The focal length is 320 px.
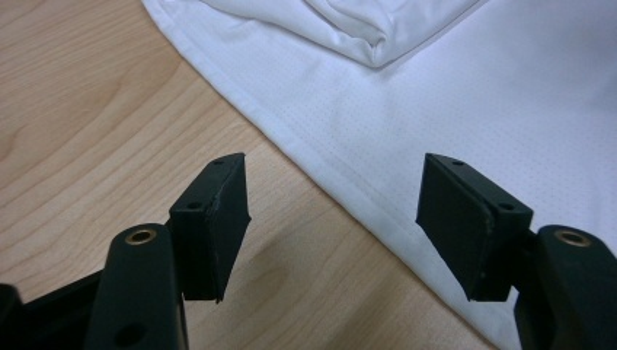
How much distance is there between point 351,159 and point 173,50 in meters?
0.116

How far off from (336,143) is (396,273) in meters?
0.059

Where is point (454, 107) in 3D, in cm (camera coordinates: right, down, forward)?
(6.9, -3.2, 14.9)

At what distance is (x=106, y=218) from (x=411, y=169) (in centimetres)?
12.4

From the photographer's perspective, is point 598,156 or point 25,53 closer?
point 598,156

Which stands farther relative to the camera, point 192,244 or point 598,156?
point 598,156

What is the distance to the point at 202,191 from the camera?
79mm

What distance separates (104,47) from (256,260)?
0.151 meters

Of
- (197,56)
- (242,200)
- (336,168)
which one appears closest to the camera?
(242,200)

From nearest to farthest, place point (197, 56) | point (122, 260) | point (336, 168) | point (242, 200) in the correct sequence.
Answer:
point (122, 260) < point (242, 200) < point (336, 168) < point (197, 56)

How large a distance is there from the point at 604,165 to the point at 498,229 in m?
0.116

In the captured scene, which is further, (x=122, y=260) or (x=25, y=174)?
(x=25, y=174)

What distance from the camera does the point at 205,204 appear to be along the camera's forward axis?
0.073 metres

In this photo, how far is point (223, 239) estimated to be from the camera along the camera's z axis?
80 millimetres

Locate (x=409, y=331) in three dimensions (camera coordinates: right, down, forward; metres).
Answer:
(0.033, 0.051, 0.103)

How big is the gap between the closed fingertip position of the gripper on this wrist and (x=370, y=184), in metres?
0.023

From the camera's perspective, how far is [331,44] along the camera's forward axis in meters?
0.167

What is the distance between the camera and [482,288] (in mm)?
68

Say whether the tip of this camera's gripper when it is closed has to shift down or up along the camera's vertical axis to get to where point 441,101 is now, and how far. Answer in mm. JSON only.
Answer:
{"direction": "up", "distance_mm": 37}

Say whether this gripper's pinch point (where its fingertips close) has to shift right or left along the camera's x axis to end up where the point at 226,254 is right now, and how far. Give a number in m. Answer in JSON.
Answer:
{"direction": "left", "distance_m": 0.031}

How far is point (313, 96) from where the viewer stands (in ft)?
0.502

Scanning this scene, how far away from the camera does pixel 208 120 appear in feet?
0.482

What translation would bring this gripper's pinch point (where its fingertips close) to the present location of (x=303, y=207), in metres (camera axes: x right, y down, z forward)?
(-0.012, 0.011, 0.013)

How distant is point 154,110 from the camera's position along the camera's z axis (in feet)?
0.494

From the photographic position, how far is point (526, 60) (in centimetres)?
16.5

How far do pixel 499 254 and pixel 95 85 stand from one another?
0.186m

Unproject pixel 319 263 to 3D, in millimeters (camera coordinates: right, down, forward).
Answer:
(4, 32, 114)
